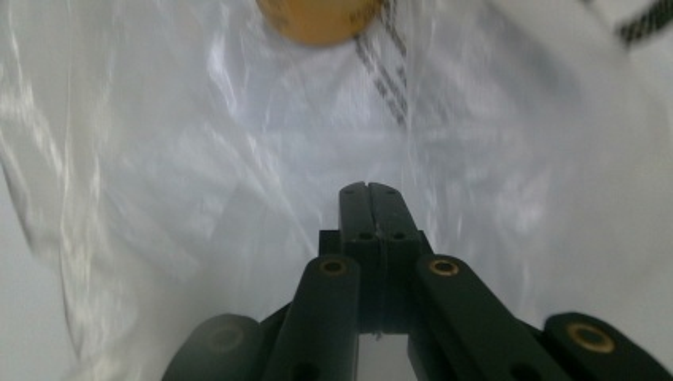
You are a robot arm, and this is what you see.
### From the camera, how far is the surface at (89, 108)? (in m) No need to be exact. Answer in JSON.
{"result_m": 0.17}

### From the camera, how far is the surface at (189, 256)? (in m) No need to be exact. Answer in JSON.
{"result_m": 0.15}

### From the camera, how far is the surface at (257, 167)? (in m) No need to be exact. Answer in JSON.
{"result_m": 0.15}

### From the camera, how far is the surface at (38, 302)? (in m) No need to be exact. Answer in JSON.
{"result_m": 0.15}

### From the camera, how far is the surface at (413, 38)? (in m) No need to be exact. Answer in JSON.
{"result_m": 0.16}

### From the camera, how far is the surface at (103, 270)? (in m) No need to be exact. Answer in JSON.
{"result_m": 0.15}

